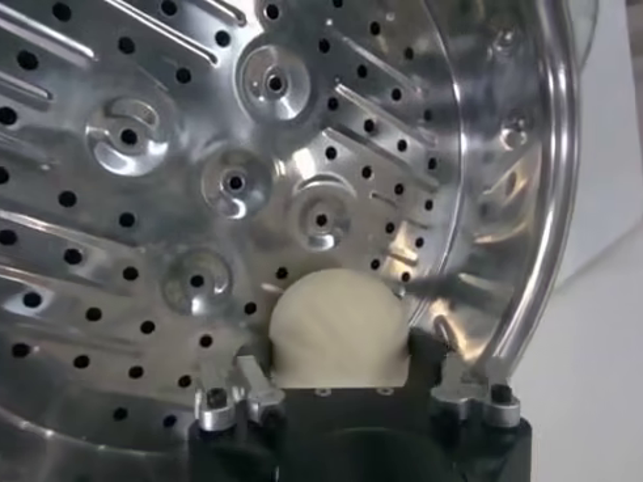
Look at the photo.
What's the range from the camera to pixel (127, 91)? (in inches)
About 7.3 inches.

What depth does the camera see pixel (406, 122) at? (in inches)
9.4 inches from the camera.

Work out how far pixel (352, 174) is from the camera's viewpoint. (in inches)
9.1 inches or so.

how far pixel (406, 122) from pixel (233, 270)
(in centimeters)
12.3 centimeters

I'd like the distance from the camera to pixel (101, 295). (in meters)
It's 0.196 meters away.

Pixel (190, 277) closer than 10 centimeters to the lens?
Nope.

